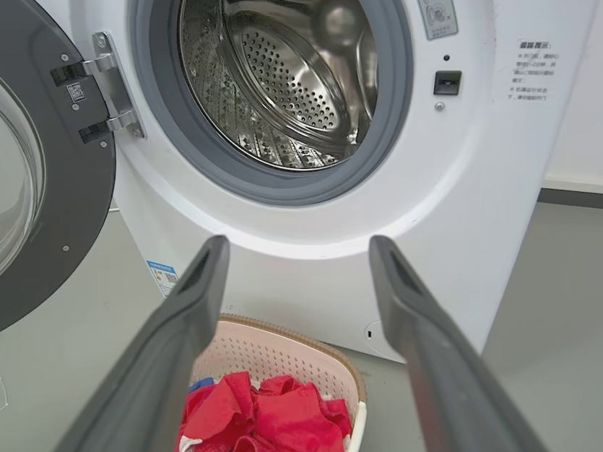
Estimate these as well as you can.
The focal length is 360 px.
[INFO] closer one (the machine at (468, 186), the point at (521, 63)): The point at (521, 63)
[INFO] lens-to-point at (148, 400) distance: 6.6 centimeters
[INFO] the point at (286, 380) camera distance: 54.0 centimeters
